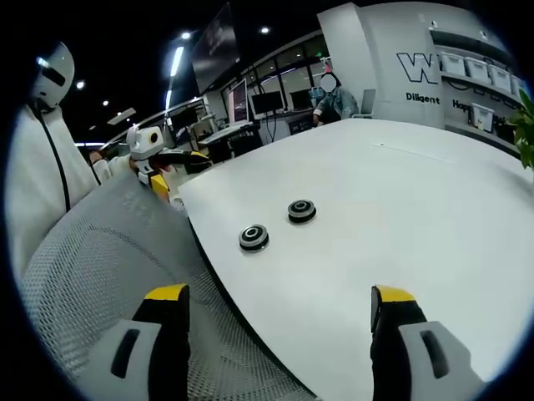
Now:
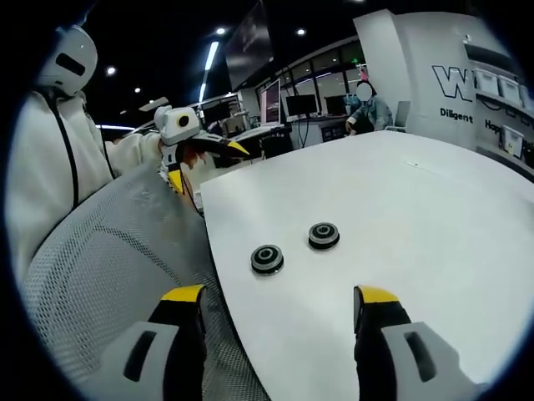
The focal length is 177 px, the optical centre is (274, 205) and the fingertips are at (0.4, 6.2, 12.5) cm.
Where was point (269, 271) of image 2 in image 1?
[256, 248]
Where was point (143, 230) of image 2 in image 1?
[133, 228]
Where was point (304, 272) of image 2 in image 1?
[288, 245]
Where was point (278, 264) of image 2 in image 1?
[263, 240]
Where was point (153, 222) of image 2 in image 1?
[142, 221]
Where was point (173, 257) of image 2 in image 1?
[164, 251]
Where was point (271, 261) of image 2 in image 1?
[257, 237]
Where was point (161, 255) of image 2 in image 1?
[152, 250]
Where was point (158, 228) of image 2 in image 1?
[147, 226]
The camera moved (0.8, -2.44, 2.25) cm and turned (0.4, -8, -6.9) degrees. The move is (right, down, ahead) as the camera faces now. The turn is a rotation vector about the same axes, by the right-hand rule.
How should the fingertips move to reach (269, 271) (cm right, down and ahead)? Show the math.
In image 1: (256, 248)
Lens distortion: too large to triangulate
Depth by eye ≈ 20.8 cm
Right of the camera ≈ -0.5 cm
Down from the camera ≈ 8.2 cm
Offset = (right, down, depth) - fingertips = (-0.5, 8.2, 20.8) - (0.4, 6.2, 12.5) = (-0.9, 2.0, 8.3) cm
Between the fingers? no
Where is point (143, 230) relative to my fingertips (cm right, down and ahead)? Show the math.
In image 1: (133, 228)
Lens distortion: too large to triangulate
Depth by eye ≈ 18.4 cm
Right of the camera ≈ -17.2 cm
Down from the camera ≈ 3.4 cm
Offset = (right, down, depth) - fingertips = (-17.2, 3.4, 18.4) - (0.4, 6.2, 12.5) = (-17.6, -2.8, 5.9) cm
Between the fingers? no
